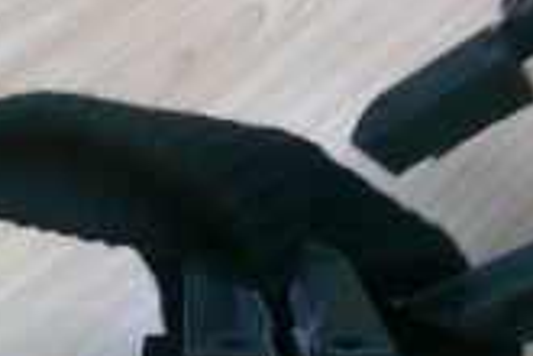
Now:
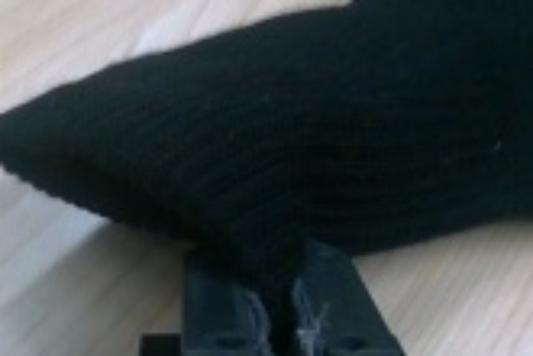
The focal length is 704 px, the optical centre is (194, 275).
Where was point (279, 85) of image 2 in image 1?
hidden
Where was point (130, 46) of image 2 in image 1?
hidden
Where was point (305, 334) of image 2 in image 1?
on the gripper
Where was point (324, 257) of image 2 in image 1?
on the gripper
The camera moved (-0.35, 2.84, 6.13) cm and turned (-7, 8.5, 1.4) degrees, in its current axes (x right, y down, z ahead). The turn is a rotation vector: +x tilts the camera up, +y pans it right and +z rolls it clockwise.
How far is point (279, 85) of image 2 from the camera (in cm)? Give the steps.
Match in image 1: hidden, so can't triangulate
Depth by eye ≈ 11.2 cm
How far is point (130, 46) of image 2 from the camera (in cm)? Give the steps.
Match in image 1: hidden, so can't triangulate
Depth by eye ≈ 17.4 cm
